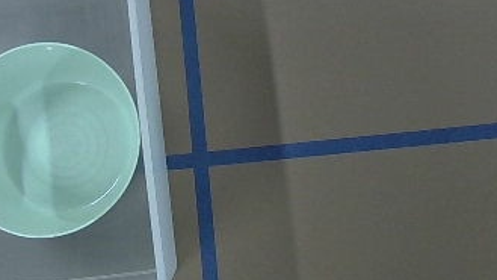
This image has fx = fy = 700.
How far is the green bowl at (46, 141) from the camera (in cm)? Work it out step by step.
Physical size ≈ 12.2 cm
Opposite edges: (44, 43), (44, 238)
Size in the image = 238 - 43 = 195 px
Depth = focal length * physical size / size in the image = 700 * 12.2 / 195 = 43.8 cm
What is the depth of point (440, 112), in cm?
46.3
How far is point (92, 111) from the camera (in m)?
0.48
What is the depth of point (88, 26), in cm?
48.5
